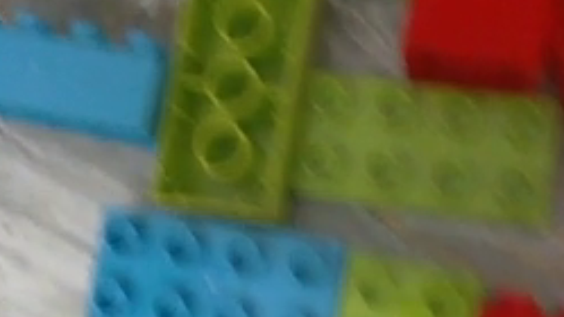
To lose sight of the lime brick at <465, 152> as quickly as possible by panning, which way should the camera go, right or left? left
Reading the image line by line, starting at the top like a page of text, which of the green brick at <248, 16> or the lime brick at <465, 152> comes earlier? the green brick
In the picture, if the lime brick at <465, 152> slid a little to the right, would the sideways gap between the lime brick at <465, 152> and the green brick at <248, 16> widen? yes
